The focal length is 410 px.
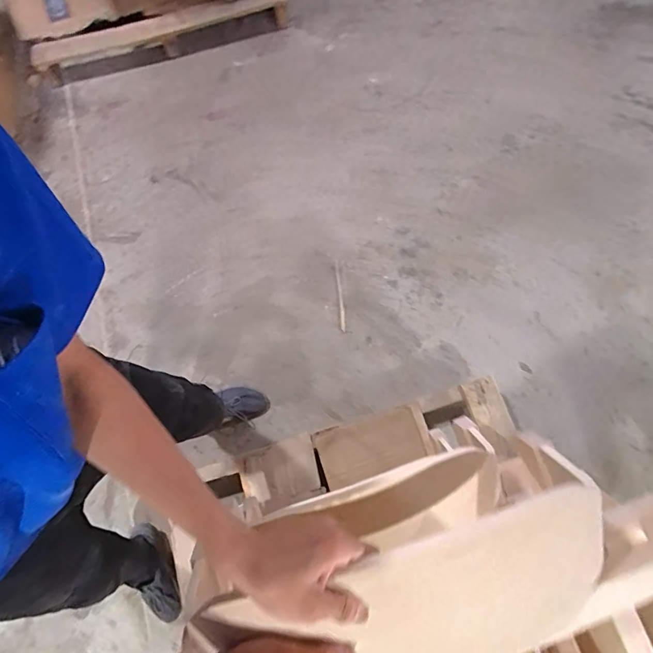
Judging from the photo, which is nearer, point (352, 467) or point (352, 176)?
point (352, 467)

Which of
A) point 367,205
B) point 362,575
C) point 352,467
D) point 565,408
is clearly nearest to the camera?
point 362,575

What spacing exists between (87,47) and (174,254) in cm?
99.3

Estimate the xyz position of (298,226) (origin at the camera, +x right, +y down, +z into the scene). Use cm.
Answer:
(-10.4, -37.0, 151.2)

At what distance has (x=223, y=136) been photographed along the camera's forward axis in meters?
1.579

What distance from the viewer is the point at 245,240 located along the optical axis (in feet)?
4.888

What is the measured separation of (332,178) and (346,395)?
2.678ft

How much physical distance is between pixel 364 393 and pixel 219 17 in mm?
1660

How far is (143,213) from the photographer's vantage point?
1530 millimetres

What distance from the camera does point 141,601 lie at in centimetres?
121.2

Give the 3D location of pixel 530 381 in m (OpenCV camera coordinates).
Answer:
(0.667, 0.178, 1.342)

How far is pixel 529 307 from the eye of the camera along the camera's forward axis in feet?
4.554

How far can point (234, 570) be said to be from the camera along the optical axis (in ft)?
1.033

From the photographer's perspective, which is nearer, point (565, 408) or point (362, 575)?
point (362, 575)

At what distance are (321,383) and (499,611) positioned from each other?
0.983 m

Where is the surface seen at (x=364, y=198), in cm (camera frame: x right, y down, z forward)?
(14.2, -47.2, 151.5)

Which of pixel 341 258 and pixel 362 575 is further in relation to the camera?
pixel 341 258

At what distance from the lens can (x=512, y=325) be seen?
1.379 metres

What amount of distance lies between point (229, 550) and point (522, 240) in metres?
1.405

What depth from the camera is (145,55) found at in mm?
1690

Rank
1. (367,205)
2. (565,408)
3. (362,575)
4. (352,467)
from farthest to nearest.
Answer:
(367,205), (565,408), (352,467), (362,575)

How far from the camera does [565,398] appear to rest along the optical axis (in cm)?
132.4

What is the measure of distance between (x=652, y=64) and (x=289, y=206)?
153.2 cm
